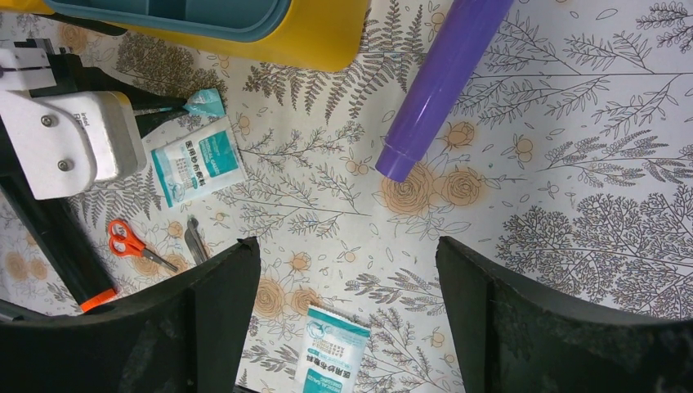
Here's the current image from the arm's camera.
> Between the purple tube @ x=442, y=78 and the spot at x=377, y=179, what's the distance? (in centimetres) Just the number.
9.3
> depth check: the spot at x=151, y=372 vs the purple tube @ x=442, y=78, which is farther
purple tube @ x=442, y=78
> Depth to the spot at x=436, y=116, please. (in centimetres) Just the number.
23.7
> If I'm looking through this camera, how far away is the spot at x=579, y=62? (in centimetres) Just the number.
23.0
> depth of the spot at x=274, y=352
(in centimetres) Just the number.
34.8
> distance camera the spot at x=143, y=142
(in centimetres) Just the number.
34.9
